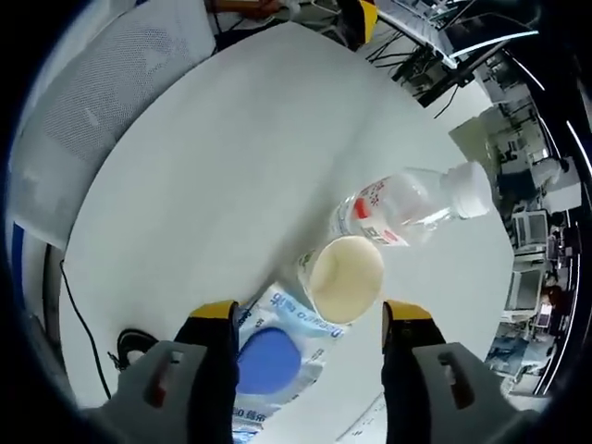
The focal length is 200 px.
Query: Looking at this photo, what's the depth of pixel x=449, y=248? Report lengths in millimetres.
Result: 304 mm from the camera.
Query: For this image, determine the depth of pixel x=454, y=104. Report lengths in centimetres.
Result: Depth: 110.4 cm.
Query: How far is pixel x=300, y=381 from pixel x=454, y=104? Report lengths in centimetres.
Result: Just about 196.3 cm.
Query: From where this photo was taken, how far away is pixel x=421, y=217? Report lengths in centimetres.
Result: Roughly 11.3 cm.
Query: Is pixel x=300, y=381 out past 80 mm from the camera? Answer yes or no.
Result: Yes
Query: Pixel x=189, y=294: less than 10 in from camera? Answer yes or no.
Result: Yes
